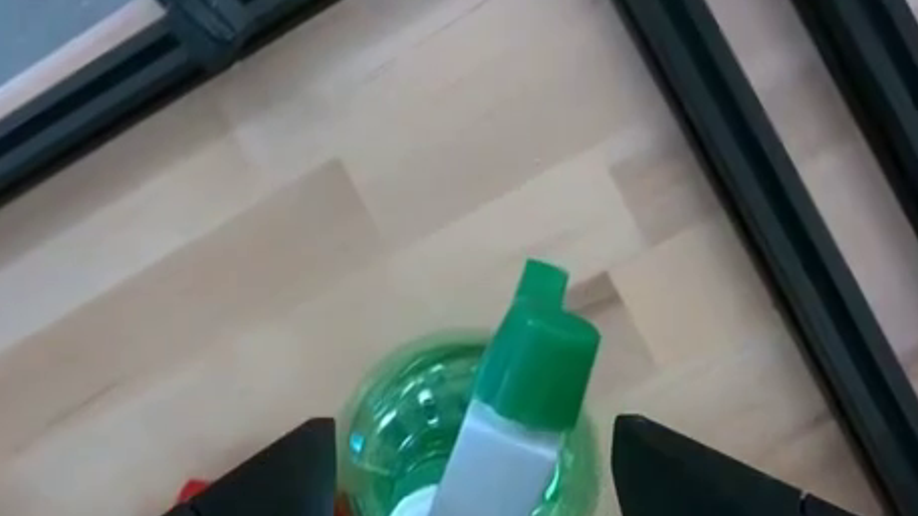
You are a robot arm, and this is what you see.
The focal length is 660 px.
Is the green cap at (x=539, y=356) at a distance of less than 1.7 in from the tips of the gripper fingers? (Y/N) Y.
